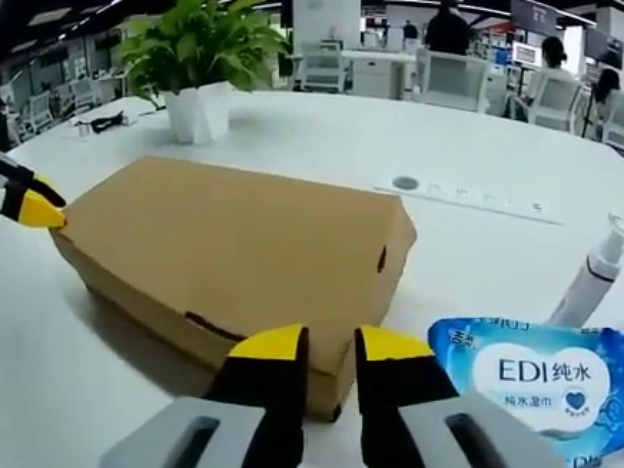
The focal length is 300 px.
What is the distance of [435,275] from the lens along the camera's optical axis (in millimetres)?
280

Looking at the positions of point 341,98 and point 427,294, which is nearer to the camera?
point 427,294

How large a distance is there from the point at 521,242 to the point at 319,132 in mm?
473

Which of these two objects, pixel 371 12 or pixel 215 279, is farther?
pixel 371 12

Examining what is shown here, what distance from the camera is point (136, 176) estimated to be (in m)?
0.268

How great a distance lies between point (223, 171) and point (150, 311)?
0.473 feet

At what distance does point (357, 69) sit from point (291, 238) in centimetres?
312.2

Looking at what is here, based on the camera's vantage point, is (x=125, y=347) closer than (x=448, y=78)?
Yes

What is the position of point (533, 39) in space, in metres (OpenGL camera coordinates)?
(2.259, 1.914, -1.955)

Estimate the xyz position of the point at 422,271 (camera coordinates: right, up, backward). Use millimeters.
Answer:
(110, -39, -286)

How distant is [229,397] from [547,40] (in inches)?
99.43

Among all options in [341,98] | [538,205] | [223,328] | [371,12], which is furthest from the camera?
[371,12]

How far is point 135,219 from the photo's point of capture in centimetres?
20.9

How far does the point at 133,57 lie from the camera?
45.7 centimetres

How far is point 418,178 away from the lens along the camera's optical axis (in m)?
0.446

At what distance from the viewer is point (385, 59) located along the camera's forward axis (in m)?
2.599

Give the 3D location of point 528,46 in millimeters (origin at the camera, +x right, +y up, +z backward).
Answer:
(2205, 1836, -2011)

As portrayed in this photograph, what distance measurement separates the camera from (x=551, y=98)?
158.2 centimetres

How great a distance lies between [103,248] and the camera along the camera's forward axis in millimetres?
184

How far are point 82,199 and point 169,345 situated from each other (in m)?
0.167

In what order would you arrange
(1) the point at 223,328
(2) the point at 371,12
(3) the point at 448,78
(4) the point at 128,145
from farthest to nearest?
(2) the point at 371,12, (3) the point at 448,78, (4) the point at 128,145, (1) the point at 223,328

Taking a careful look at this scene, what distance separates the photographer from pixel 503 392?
137 millimetres

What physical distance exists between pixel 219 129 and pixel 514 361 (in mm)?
665
